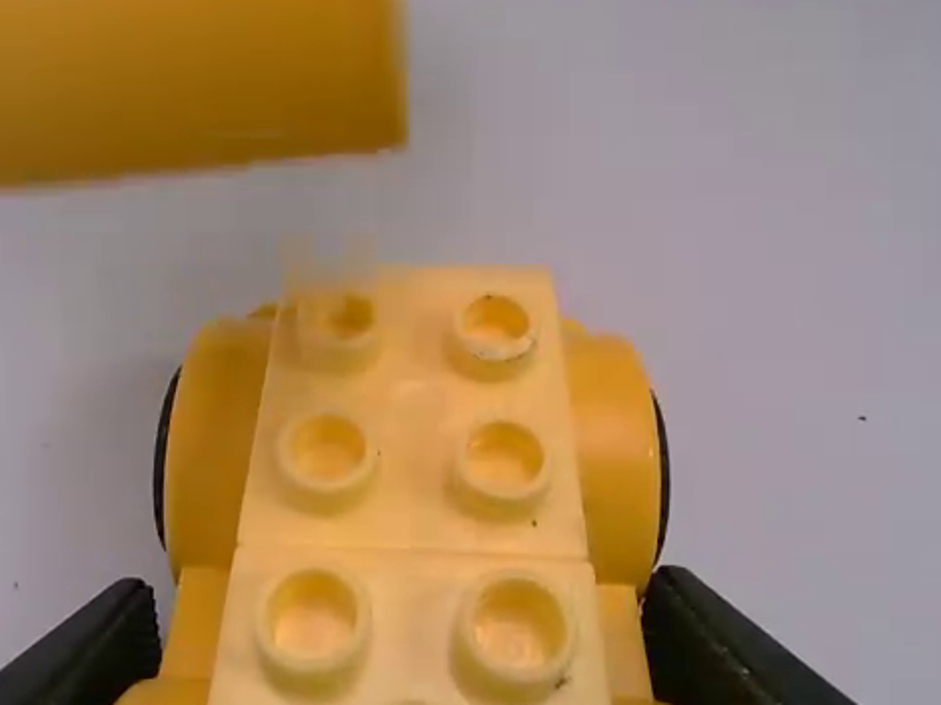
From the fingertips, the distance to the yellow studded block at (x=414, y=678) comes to 0.034 metres.
